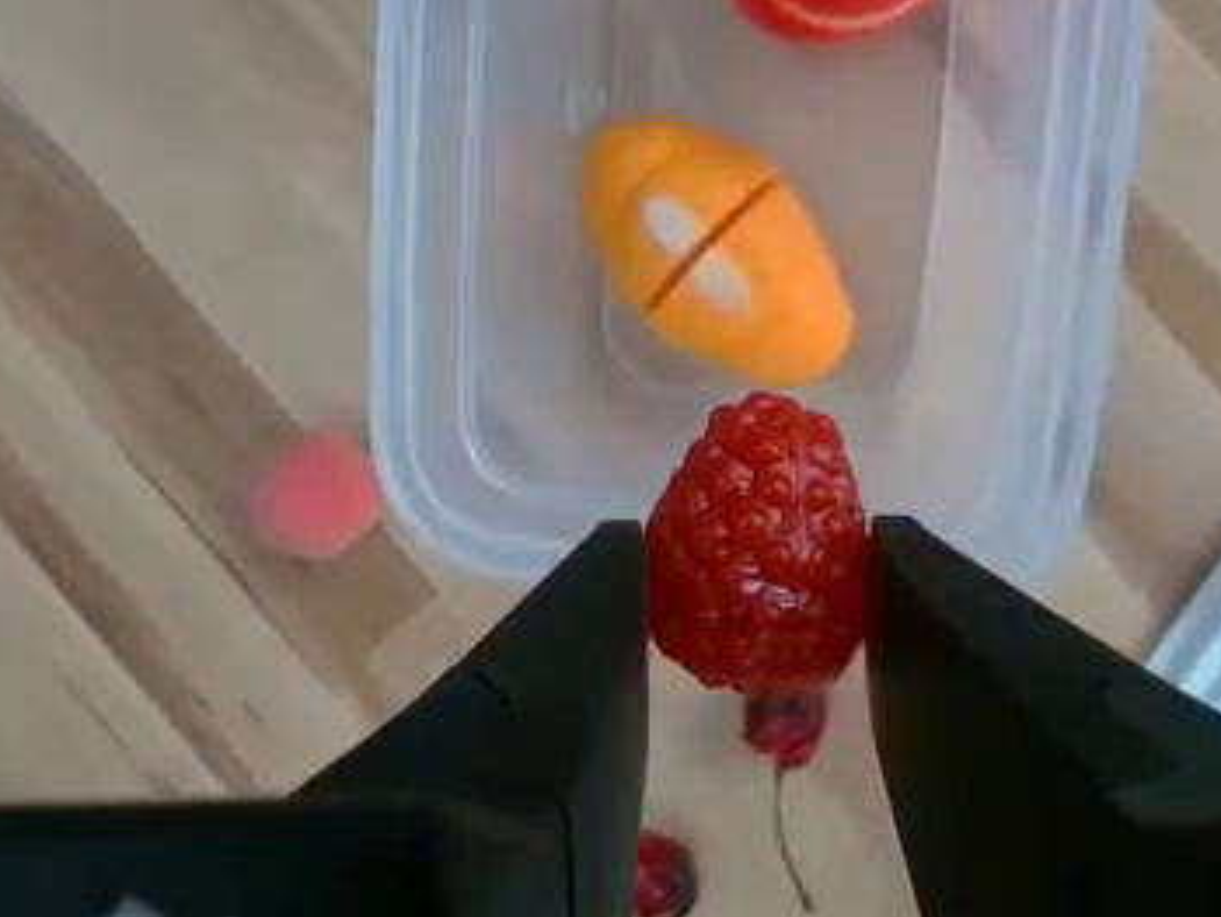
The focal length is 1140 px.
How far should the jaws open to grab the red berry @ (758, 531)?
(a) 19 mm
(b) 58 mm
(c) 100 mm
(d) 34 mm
a
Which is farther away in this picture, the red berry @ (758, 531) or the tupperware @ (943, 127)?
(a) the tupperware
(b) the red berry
a
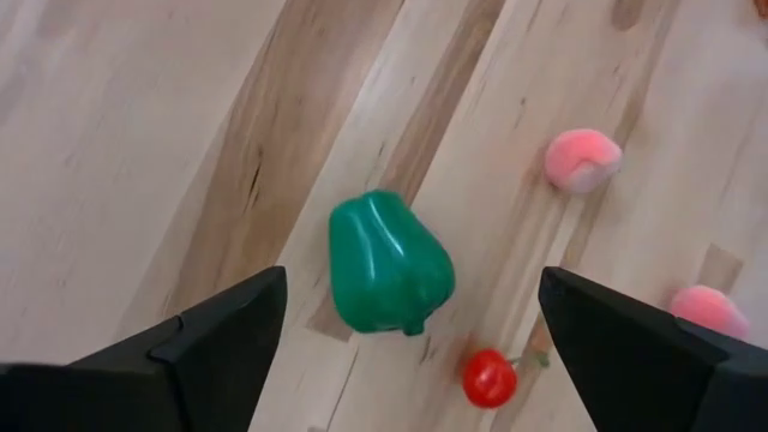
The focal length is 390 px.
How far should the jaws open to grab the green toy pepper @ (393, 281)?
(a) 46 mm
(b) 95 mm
a
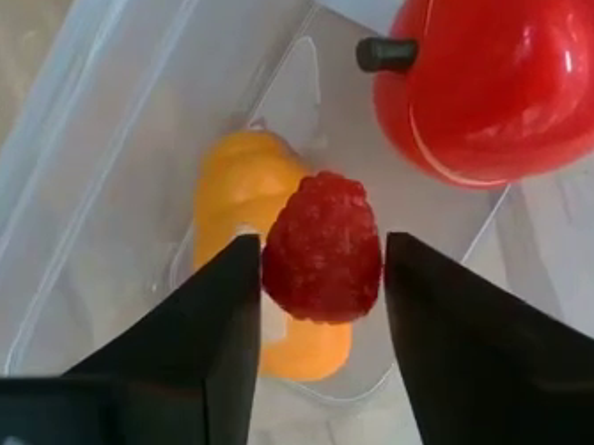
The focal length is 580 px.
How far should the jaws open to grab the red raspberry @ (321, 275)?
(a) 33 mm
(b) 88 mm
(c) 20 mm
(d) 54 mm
c
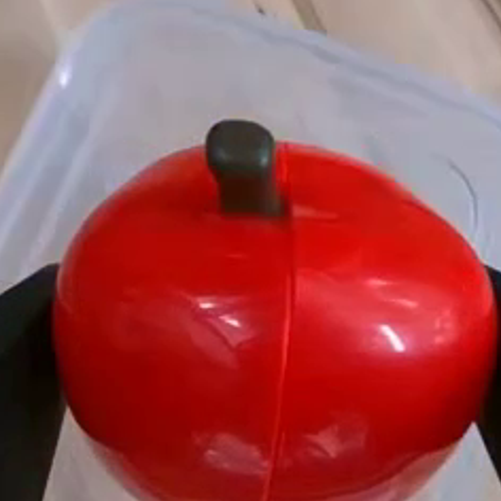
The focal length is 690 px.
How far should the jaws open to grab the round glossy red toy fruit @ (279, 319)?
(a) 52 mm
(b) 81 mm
a
